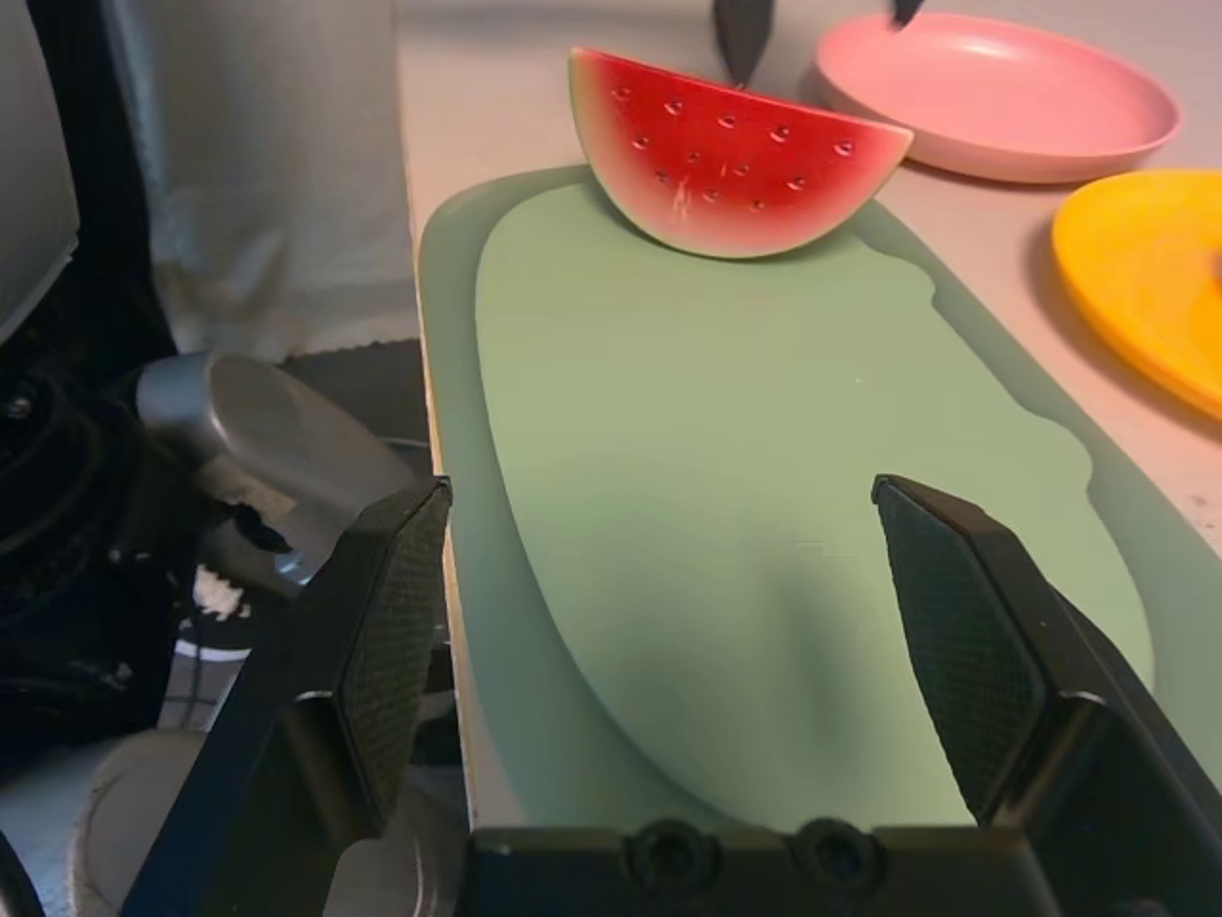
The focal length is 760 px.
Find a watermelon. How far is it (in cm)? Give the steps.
Position in the image: (728, 172)
Edge pixels: (579, 135), (860, 206)
Apparent size = √((860 - 579)² + (206 - 135)²) = 290 px
Actual size ≈ 11.6 cm
Distance from the camera = focal length · actual size / apparent size = 760 · 11.6 / 290 = 30.4 cm
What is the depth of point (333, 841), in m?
0.085
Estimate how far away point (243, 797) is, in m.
0.068
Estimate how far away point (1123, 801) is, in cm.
7.3
